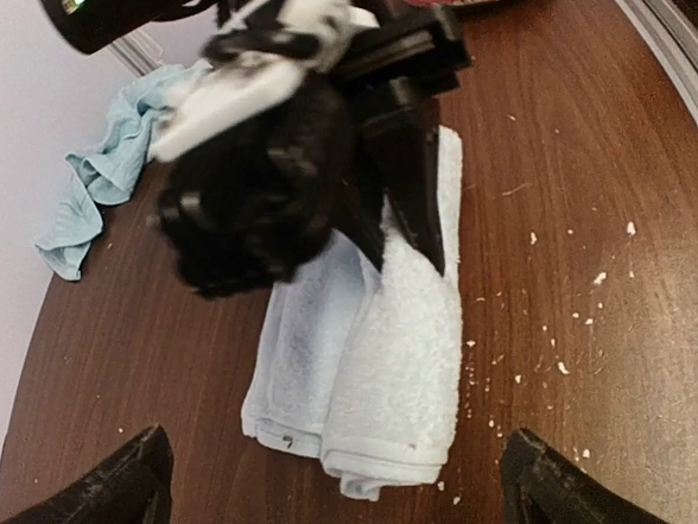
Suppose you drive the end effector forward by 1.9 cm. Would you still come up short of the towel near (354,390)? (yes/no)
yes

